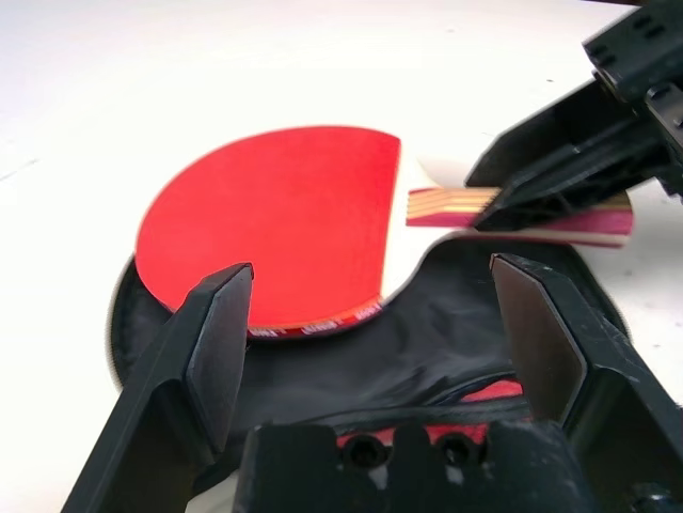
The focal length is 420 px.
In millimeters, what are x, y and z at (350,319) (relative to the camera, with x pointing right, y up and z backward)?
(4, -28, -199)

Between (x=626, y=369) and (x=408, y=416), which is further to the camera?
(x=408, y=416)

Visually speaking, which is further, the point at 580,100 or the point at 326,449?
the point at 580,100

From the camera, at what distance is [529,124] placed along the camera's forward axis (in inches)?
8.42

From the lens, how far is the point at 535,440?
0.203 feet

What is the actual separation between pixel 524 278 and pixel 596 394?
0.113ft

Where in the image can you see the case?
[428, 352]

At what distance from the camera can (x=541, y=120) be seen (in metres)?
0.211

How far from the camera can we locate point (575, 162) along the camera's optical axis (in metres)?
0.171

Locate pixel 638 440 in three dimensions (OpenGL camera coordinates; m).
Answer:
(0.049, -0.030, -0.069)

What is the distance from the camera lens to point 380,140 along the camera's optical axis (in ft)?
0.862

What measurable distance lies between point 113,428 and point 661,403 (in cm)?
9.0

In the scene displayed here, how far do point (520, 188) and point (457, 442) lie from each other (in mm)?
150

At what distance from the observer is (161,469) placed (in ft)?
0.249

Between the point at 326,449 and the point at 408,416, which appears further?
the point at 408,416

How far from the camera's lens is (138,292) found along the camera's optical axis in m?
0.257

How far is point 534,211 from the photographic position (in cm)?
18.5

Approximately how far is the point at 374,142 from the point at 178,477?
222 mm
